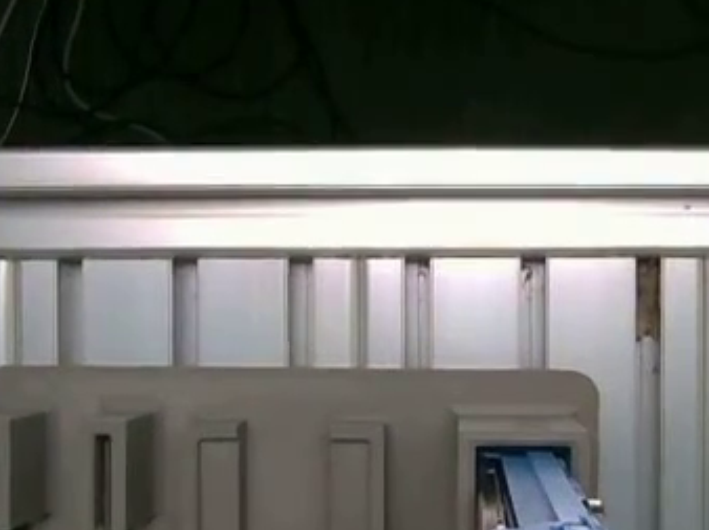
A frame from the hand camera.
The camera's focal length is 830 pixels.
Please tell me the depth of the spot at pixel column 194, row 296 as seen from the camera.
Around 29.6 cm.
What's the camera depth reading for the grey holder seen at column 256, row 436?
Around 27.9 cm.
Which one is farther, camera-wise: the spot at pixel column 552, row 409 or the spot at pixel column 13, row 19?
The spot at pixel column 13, row 19.
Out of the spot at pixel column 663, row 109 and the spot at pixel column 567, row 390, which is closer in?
The spot at pixel column 567, row 390.
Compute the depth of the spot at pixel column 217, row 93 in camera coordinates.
Around 117.0 cm.
